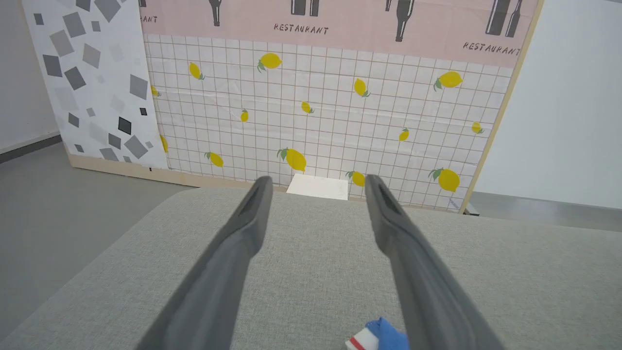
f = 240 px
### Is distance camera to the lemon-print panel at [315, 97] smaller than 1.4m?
yes

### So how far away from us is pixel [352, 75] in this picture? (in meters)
0.79m

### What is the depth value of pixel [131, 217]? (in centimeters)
90cm

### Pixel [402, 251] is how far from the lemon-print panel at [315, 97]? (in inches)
32in

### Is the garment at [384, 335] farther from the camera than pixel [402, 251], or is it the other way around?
the garment at [384, 335]

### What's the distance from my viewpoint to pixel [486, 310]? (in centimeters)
24cm

